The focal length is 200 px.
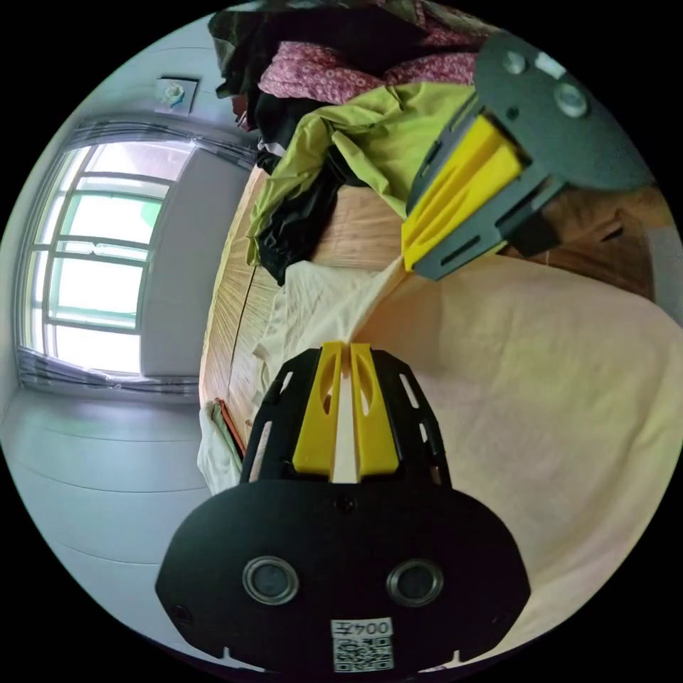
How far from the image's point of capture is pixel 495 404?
0.139 metres

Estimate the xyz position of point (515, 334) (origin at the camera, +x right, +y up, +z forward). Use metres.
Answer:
(0.144, 0.011, 0.131)

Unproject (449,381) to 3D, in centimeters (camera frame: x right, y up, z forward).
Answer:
(9.9, -3.1, 17.2)

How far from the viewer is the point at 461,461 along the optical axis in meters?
0.152

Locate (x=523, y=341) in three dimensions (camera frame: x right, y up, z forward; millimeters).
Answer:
(148, 5, 126)

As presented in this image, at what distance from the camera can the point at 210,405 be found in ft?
2.361

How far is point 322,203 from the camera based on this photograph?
1.087 ft

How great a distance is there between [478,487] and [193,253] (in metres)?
2.393

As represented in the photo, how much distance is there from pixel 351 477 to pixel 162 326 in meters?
2.343

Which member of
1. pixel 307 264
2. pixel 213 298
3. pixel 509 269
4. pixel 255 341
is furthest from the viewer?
pixel 213 298

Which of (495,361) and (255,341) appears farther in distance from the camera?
(255,341)

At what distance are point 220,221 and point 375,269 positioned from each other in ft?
7.188

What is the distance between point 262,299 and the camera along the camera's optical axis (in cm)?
52.5

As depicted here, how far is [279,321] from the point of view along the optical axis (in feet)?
1.347

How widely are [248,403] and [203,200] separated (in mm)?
2118

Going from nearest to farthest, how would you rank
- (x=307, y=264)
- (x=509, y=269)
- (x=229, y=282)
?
(x=509, y=269), (x=307, y=264), (x=229, y=282)

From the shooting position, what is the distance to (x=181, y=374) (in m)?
1.858

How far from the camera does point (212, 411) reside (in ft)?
2.295

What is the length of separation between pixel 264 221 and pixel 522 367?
0.547 meters

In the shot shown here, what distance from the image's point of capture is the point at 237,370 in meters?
0.641

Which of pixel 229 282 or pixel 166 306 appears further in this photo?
pixel 166 306

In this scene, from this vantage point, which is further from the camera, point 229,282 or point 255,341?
point 229,282

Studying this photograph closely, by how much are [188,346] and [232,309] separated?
5.361 ft
